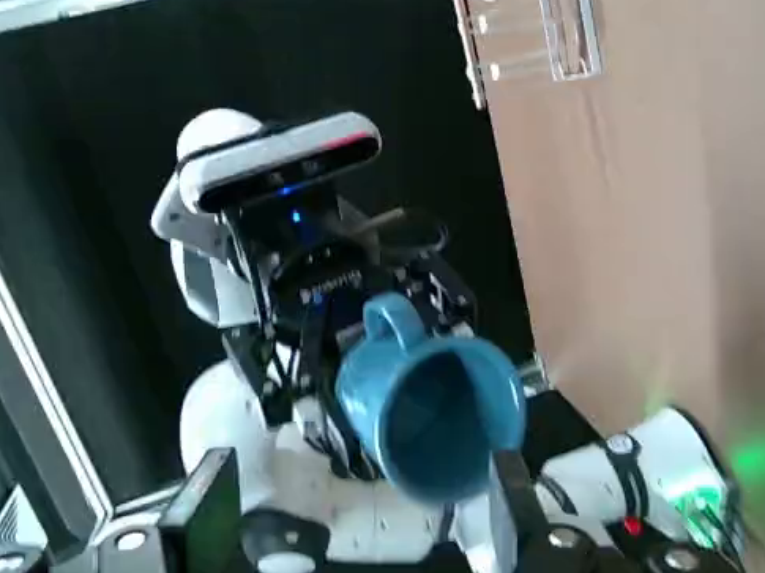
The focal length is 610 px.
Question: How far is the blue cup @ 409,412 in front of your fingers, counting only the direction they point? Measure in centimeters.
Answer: 8

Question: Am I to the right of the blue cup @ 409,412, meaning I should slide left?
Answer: no

